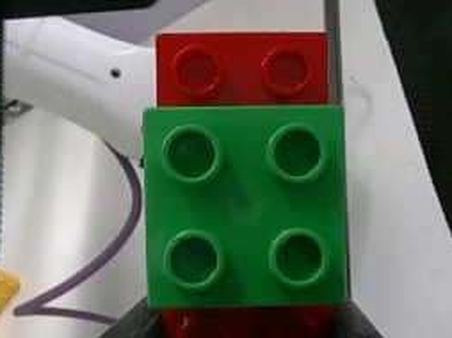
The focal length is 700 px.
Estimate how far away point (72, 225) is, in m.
0.76
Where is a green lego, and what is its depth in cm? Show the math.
Location: (248, 221)
Edges: (243, 107), (247, 305)
Span in the image = √((247 − 243)² + (305 − 107)²) = 198 px
Physical span ≈ 3.4 cm
Distance = focal length × physical span ÷ span in the image = 700 × 3.4 ÷ 198 = 12.0 cm
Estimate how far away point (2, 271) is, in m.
0.78
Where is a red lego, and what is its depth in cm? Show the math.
Location: (203, 70)
Edges: (156, 71), (325, 67)
Span in the image = √((325 − 156)² + (71 − 67)²) = 169 px
Physical span ≈ 3.2 cm
Distance = focal length × physical span ÷ span in the image = 700 × 3.2 ÷ 169 = 13.3 cm
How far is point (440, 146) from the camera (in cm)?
13.4
